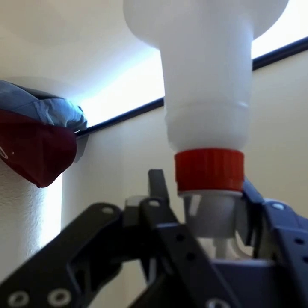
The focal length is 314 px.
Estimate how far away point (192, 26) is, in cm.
15.1
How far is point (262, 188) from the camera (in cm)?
42.4
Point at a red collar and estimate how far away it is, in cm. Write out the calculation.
Pixel: (209, 171)
Edges: (175, 171), (243, 169)
Apparent size = √((243 − 175)² + (171 − 169)²) = 68 px
Physical size ≈ 3.2 cm
Depth = focal length × physical size / apparent size = 314 × 3.2 / 68 = 14.8 cm
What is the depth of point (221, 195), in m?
0.141
